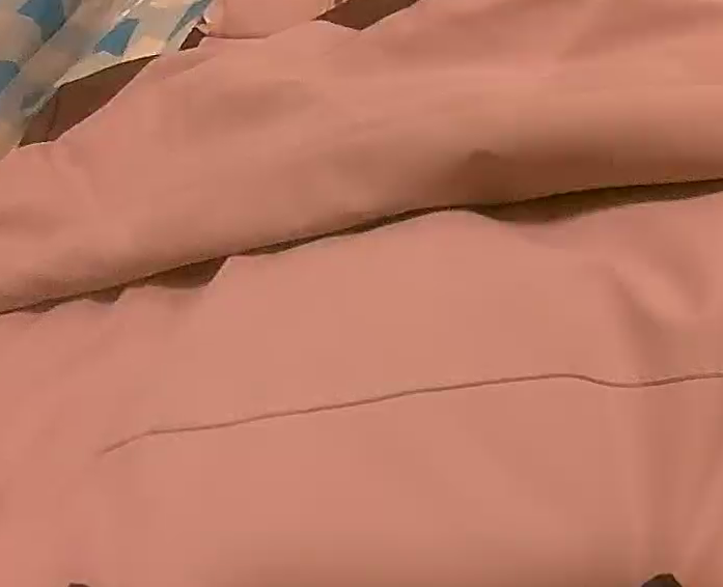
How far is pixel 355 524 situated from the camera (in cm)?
10.9

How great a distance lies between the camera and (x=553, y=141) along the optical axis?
0.15m

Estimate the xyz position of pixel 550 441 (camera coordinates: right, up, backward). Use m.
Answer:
(0.034, -0.026, -0.109)

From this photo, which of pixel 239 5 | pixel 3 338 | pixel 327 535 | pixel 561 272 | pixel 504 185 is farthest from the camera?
pixel 239 5

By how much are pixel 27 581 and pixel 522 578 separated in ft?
0.40

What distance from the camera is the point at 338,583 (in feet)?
0.33

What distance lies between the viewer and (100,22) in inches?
23.25

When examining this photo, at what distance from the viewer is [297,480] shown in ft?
0.40

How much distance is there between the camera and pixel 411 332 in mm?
141

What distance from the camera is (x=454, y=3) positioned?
8.80 inches

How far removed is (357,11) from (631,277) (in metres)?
0.21

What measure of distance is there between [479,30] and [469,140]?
0.08m

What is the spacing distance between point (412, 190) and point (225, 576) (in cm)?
11.3

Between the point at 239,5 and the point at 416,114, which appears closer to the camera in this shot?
the point at 416,114

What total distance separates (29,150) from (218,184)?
0.22 meters

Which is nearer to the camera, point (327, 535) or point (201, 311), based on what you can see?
point (327, 535)

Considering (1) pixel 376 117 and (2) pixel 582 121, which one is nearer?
(2) pixel 582 121

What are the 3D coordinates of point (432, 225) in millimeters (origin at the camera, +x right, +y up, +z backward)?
(19, 19, -175)

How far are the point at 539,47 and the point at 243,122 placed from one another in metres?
0.12

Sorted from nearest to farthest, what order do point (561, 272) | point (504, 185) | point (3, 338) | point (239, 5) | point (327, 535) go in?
1. point (327, 535)
2. point (561, 272)
3. point (504, 185)
4. point (3, 338)
5. point (239, 5)

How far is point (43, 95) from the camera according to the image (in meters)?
0.52

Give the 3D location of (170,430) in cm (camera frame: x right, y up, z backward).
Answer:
(-4.6, -3.2, -14.6)

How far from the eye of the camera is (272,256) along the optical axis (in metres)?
0.20
